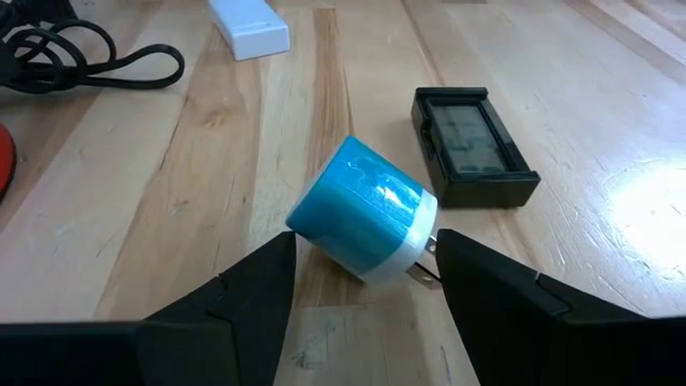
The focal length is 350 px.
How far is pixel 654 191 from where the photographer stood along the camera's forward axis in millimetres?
145

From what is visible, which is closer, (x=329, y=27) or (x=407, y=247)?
(x=407, y=247)

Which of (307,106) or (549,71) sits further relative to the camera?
(549,71)

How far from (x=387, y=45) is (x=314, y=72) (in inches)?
2.28

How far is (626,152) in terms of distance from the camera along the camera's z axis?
161mm

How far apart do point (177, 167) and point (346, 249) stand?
9.1 cm

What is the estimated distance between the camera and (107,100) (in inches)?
6.98

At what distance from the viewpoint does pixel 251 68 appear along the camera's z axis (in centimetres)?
20.3

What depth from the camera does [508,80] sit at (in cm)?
20.1

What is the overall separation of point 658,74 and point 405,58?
0.505 ft

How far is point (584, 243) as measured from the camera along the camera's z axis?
0.13 m

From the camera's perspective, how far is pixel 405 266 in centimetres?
9.4

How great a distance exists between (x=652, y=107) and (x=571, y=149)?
0.229ft

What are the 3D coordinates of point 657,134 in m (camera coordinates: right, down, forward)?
(0.156, -0.028, 0.171)

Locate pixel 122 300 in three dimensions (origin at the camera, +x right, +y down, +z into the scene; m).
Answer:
(-0.068, 0.034, 0.107)

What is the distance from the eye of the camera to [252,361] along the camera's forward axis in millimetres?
69

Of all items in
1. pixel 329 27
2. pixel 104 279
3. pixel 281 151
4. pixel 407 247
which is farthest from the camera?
pixel 329 27
